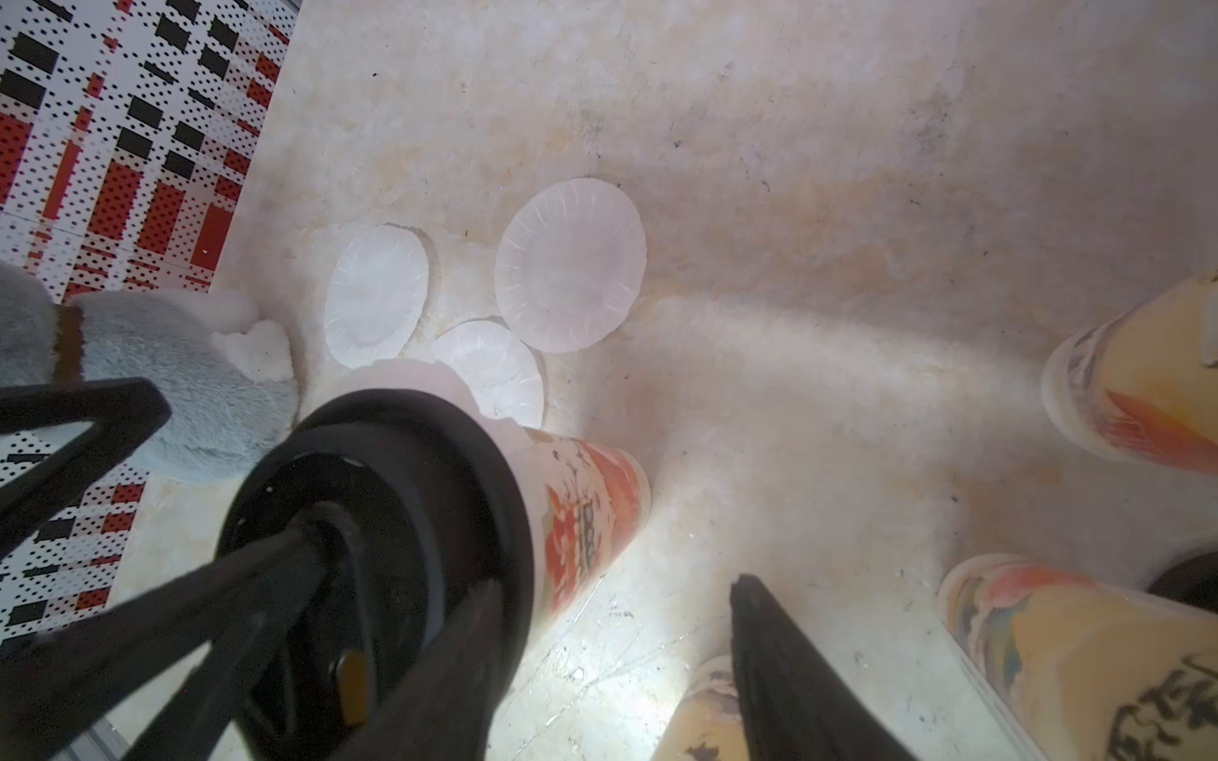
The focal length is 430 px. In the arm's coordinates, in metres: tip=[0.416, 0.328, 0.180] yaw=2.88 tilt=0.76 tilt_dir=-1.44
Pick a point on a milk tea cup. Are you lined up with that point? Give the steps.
Milk tea cup: pixel (593, 513)
Going straight down, the gripper lands at: (711, 533)
Offset right in the image: about -0.028 m
Offset up in the image: about 0.016 m
Image right, in the arm's axes = (cos(yaw), sin(yaw)) = (cos(2.88), sin(2.88)) = (-0.966, 0.259)
Image up, in the arm's axes = (-sin(yaw), cos(yaw)) = (-0.259, -0.966)
Move = offset right * image right + offset up * image up = -0.028 * (-0.966, 0.259) + 0.016 * (-0.259, -0.966) = (0.023, -0.023) m
New position = tip + move = (0.416, 0.328) + (0.023, -0.023) = (0.439, 0.305) m
Distance to move = sqrt(0.023^2 + (-0.023)^2) = 0.033 m
Lined up (within 0.02 m)? 0.033 >= 0.02, so no
